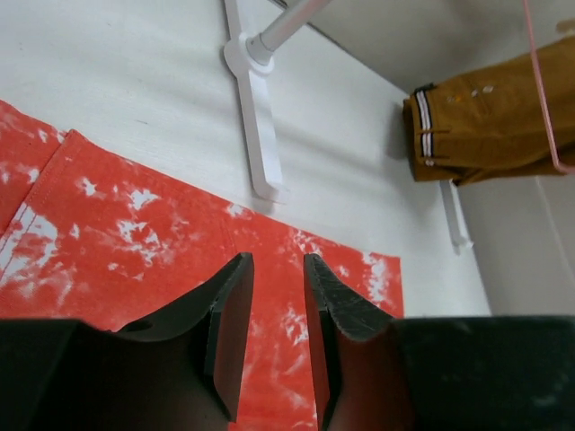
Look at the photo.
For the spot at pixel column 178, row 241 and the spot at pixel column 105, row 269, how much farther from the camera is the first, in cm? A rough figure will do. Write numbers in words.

Four centimetres.

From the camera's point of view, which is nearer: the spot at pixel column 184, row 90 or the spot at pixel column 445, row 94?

The spot at pixel column 184, row 90.

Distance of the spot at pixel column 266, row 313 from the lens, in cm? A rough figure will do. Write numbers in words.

Twenty-nine centimetres.

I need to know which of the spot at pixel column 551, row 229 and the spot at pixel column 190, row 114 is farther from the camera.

The spot at pixel column 551, row 229.

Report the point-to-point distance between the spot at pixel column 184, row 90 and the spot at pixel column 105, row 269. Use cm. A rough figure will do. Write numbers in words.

Twenty-one centimetres.

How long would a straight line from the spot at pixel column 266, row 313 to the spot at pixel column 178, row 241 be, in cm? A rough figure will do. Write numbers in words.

Nine centimetres.

